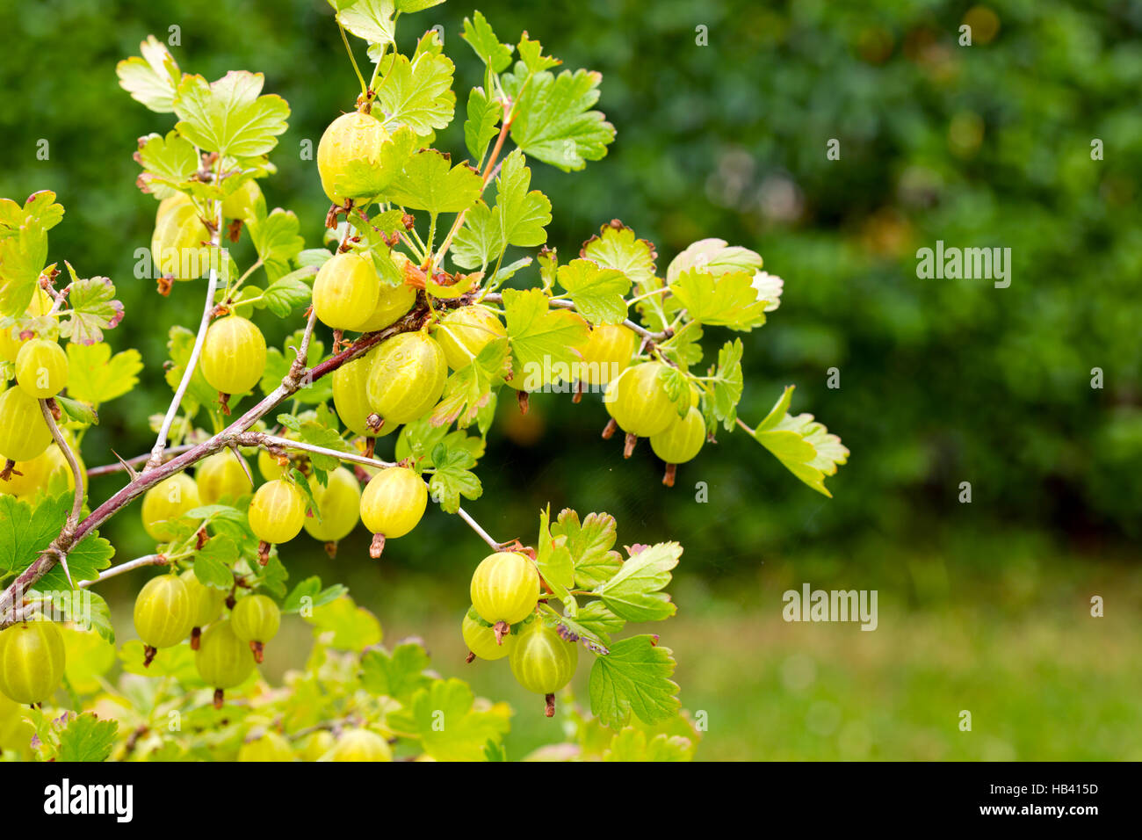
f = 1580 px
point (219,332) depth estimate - 44.2cm.
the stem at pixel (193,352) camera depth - 45.2cm.
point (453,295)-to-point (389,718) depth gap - 10.8cm.
